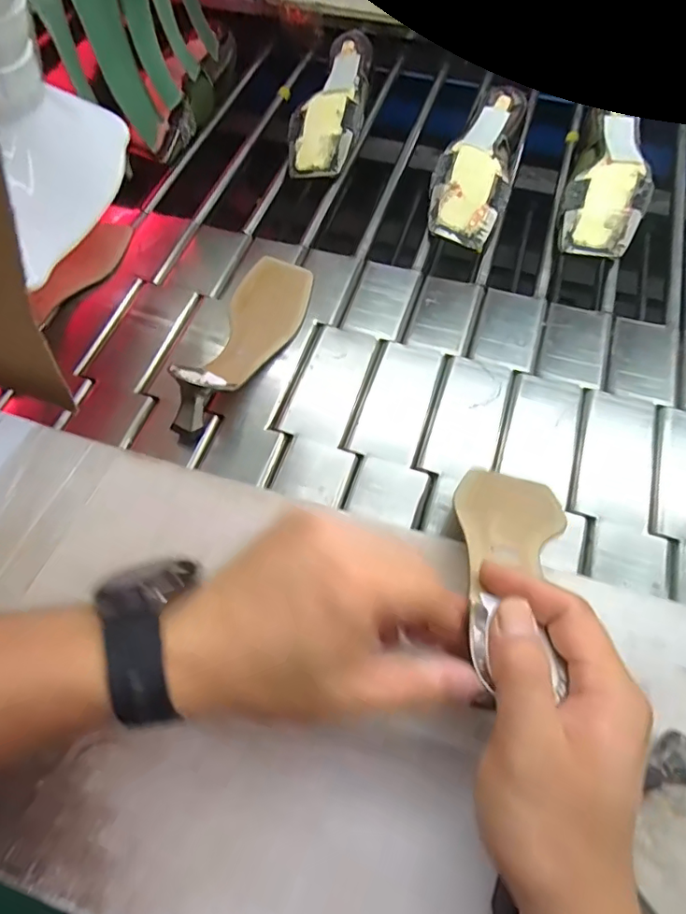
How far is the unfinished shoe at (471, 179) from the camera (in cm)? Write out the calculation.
Edge pixels: (508, 85), (449, 242)
Physical span across the line of sight: about 18.7 cm
Apparent span = sqrt((508 - 449)^2 + (242 - 85)^2) = 168 px
Focal length: about 520 px
Distance from the camera = focal length * physical span / apparent span = 520 * 18.7 / 168 = 57.9 cm
